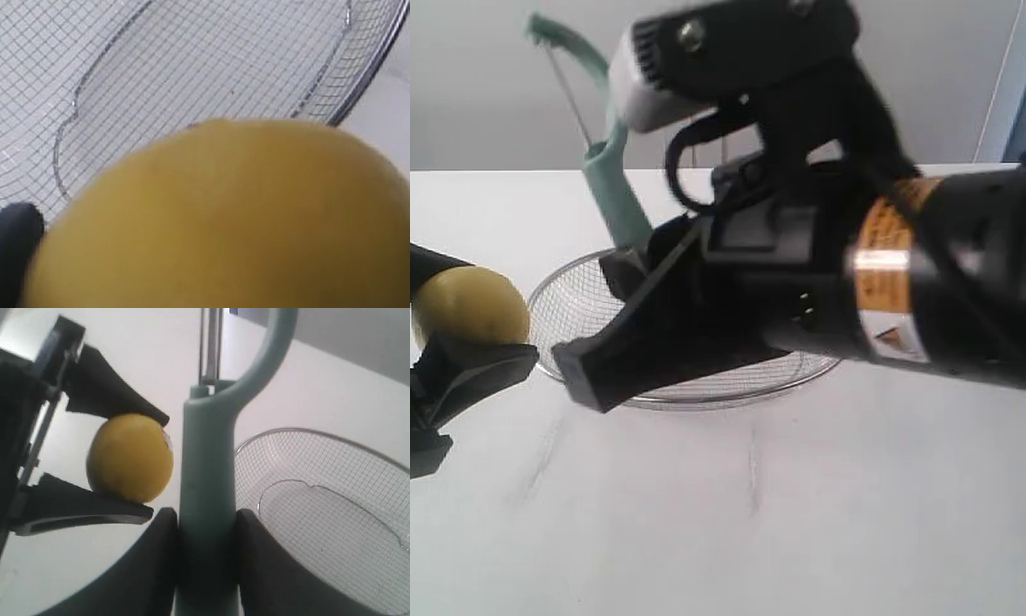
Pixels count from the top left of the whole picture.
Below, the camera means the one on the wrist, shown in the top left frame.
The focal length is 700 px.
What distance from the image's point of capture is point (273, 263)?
3.22 inches

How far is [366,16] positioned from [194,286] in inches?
12.45

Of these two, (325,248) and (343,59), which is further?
(343,59)

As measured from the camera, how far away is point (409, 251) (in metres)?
0.09

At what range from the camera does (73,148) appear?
0.40 m

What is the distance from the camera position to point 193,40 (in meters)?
0.41

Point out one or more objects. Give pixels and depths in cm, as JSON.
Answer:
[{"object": "lemon", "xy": [243, 281], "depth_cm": 8.1}]

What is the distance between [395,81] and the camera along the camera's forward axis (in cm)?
36.4

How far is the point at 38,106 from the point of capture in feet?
1.33

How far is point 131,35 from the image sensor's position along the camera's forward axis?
42.4cm

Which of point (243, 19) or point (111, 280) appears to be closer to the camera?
point (111, 280)

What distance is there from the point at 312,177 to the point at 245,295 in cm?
1.7

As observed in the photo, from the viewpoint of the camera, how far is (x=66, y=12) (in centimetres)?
42.1

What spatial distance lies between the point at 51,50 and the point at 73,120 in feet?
0.15

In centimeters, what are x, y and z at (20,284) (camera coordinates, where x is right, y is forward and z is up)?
(-2.6, 10.5, -1.8)

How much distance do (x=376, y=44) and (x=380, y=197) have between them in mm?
229

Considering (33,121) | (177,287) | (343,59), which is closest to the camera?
(177,287)

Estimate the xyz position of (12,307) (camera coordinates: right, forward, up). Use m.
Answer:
(-0.027, 0.103, -0.021)
